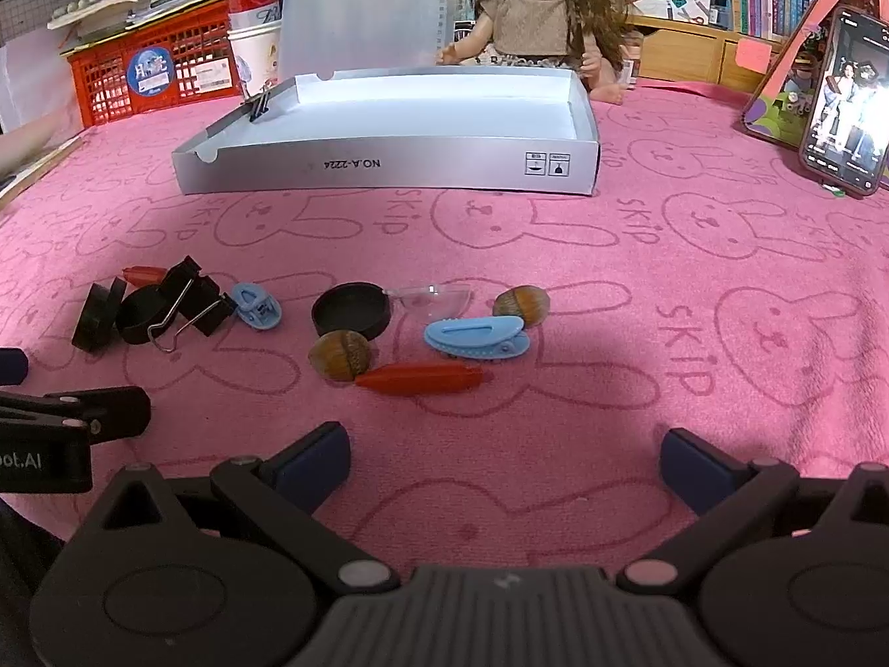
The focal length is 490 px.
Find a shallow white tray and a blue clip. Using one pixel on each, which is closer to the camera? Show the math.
Shallow white tray: pixel (535, 142), depth ≈ 27.2 cm
Blue clip: pixel (490, 338), depth ≈ 18.0 cm
Compare the depths: 18.0 < 27.2
Closer to the camera: blue clip
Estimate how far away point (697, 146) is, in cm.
38.6
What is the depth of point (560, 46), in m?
0.477
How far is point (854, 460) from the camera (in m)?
0.144
